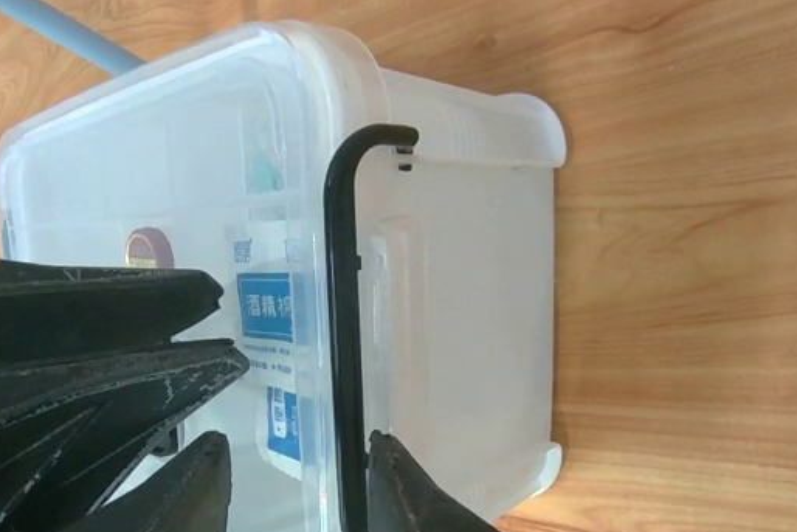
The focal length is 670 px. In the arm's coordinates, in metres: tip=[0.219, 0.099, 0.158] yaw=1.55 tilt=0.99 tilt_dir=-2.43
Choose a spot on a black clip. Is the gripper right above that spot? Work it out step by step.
Black clip: pixel (345, 307)
Where the gripper would land: (402, 410)
Gap right in the image ≈ 0.001 m
Gap up in the image ≈ 0.029 m
Image right, in the arm's axes = (cos(yaw), sin(yaw)) = (cos(1.55), sin(1.55)) = (0.021, 1.000)
Image up, in the arm's axes = (-sin(yaw), cos(yaw)) = (-1.000, 0.021)
Move = gap right × image right + gap up × image up = 0.001 × (0.021, 1.000) + 0.029 × (-1.000, 0.021) = (-0.029, 0.002) m
Goal = tip + move = (0.219, 0.099) + (-0.029, 0.002) = (0.190, 0.101) m
Distance to move = √((-0.029)² + 0.002²) = 0.029 m
Lined up (within 0.02 m)? 0.029 ≥ 0.02, so no
